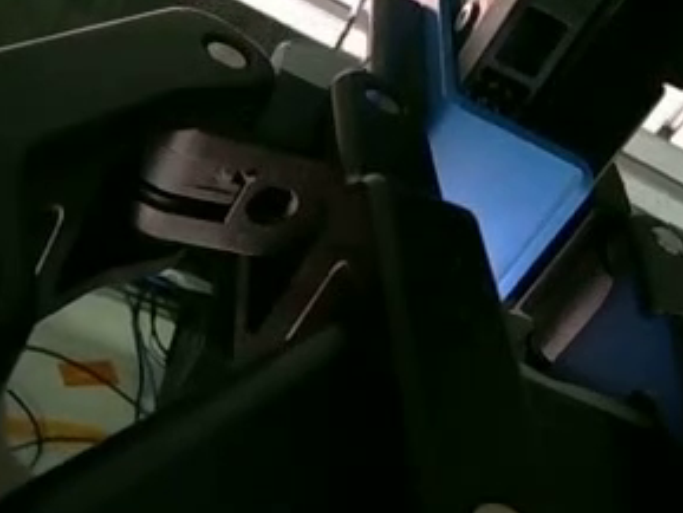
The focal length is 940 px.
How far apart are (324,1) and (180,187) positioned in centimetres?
31.2

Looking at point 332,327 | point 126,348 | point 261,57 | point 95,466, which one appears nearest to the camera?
point 95,466

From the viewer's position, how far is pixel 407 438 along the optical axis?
7.2 centimetres

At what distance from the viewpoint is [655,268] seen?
0.116 metres

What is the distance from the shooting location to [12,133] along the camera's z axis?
8.4cm

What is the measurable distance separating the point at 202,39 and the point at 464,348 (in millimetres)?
50

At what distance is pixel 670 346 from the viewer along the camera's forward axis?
0.333 ft

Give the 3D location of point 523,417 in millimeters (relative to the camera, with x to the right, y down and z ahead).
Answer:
(15, 13, 78)

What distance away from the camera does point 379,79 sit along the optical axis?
120 mm

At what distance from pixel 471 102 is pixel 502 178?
0.011m

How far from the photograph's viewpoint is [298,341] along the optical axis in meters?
0.085

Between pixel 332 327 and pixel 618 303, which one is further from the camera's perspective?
pixel 618 303

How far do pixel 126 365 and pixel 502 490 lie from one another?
1.476 meters

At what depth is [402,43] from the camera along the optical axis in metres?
0.137

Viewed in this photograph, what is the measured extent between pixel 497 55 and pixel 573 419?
53 mm

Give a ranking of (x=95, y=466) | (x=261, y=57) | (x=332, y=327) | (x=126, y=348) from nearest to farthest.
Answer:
(x=95, y=466), (x=332, y=327), (x=261, y=57), (x=126, y=348)

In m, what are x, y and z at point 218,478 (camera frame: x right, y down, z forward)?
(-0.009, 0.016, 0.069)

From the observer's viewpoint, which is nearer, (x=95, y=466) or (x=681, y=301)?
(x=95, y=466)

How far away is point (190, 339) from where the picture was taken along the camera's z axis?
1367 millimetres

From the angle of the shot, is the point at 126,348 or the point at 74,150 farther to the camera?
the point at 126,348

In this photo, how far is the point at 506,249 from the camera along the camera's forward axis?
0.136 m

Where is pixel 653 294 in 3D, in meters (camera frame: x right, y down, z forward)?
(0.038, 0.005, 0.111)

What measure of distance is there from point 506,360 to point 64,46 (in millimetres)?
55
